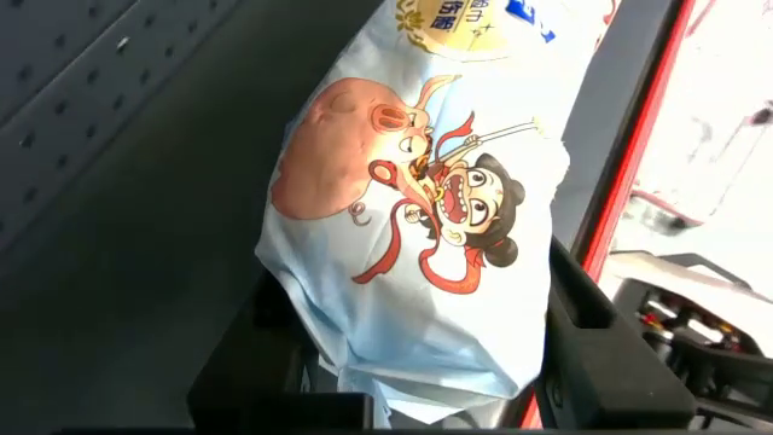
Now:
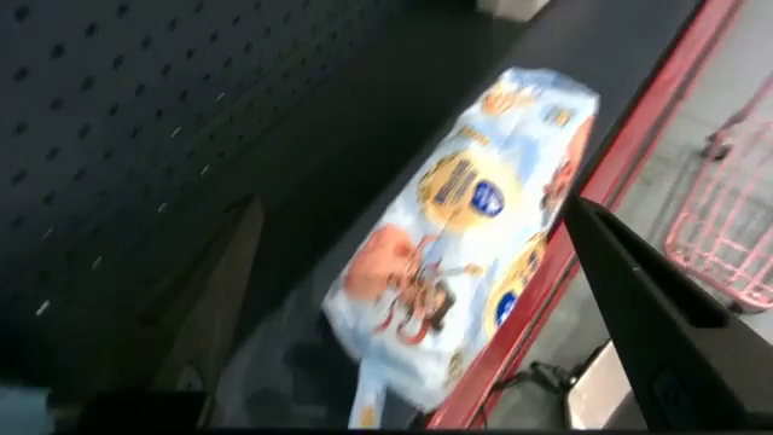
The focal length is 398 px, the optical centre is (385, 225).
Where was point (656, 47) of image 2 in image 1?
out of view
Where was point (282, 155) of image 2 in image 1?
[188, 122]
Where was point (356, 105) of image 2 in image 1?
[291, 37]
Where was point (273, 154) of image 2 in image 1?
[174, 121]
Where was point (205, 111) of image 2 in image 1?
[35, 60]
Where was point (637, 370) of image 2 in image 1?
on the gripper
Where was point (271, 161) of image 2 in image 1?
[172, 133]
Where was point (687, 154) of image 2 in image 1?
hidden
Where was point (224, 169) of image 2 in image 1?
[97, 153]
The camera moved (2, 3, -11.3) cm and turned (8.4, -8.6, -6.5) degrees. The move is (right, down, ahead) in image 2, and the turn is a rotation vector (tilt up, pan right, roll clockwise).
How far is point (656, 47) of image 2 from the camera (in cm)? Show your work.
Match in image 1: out of view, so can't triangulate
Depth: about 39.5 cm
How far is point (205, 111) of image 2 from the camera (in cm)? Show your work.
Match in image 1: (35, 60)
Lens distortion: small
Without the rotation = (35, 60) rotated by (-8.4, 8.6, 6.5) degrees = (157, 109)
Shift in x = 157 - 205 = -48 px
Pixels from centre = 157 - 385 = -228 px
Depth = (focal length * move right - pixels from centre * move ahead) / shift = (398 * 2 - (-228) * (-11.3)) / (-48) = (796 - 2576.4) / (-48) = -1780.4 / (-48) = 37.1 cm
